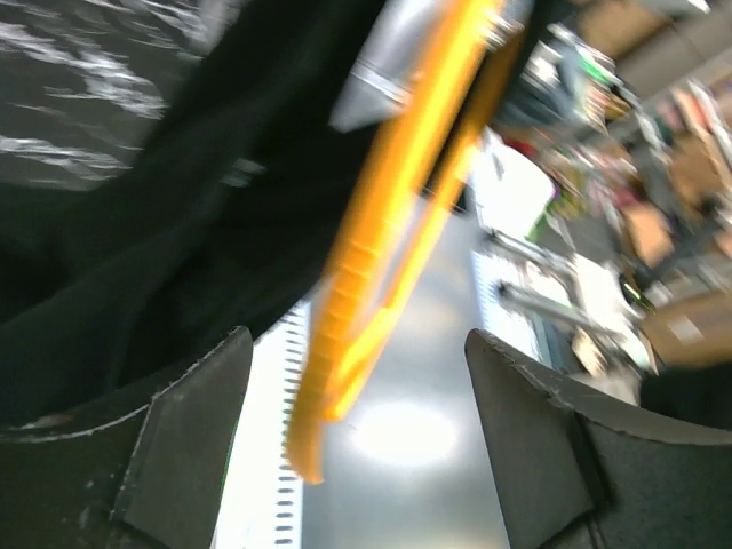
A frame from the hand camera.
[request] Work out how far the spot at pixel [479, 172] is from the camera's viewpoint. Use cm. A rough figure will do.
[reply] The distance between the lens and the spot at pixel [479, 172] is 92 centimetres.
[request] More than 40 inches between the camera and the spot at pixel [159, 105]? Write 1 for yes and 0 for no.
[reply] 0
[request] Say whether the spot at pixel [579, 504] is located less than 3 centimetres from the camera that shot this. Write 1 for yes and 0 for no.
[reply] 0
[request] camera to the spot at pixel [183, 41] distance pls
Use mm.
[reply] The spot at pixel [183, 41] lies at roughly 583 millimetres from the camera.
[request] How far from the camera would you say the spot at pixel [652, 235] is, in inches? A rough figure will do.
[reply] The range from the camera to the spot at pixel [652, 235] is 135 inches.
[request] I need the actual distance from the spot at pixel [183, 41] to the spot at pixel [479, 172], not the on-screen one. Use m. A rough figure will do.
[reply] From the spot at pixel [183, 41] to the spot at pixel [479, 172] it is 0.59 metres.
